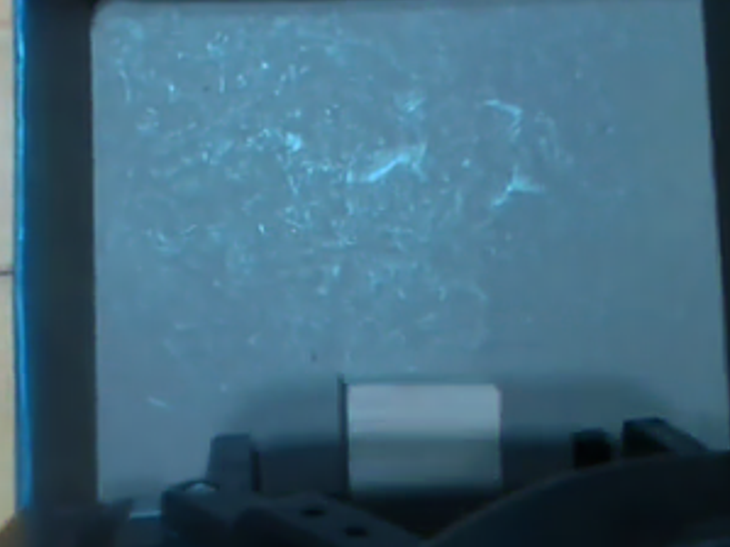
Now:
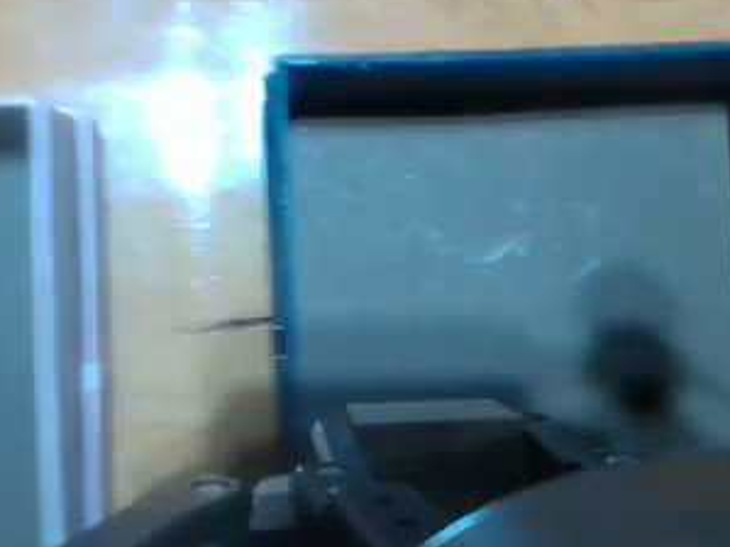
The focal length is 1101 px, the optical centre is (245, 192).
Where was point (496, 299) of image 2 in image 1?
[381, 236]
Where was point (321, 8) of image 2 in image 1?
out of view
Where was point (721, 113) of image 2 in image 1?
out of view
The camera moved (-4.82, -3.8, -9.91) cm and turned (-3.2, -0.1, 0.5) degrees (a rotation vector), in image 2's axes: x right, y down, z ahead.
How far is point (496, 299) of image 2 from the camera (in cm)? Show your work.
Match in image 1: (381, 236)
Lens distortion: small
Without the rotation = (381, 236) rotated by (3.2, 0.1, -0.5) degrees = (383, 173)
Parallax in y = 173 − 299 = -126 px
Pixels from centre = 173 − 192 = -19 px
Depth = (focal length × move down − pixels from centre × move ahead) / parallax = (1101 × (-3.8) − (-19) × (-9.91)) / (-126) = (-4183.8 − 188.29) / (-126) = -4372.09 / (-126) = 34.7 cm
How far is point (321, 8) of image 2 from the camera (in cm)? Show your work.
Match in image 1: out of view, so can't triangulate
Estimated depth ≈ 35.9 cm
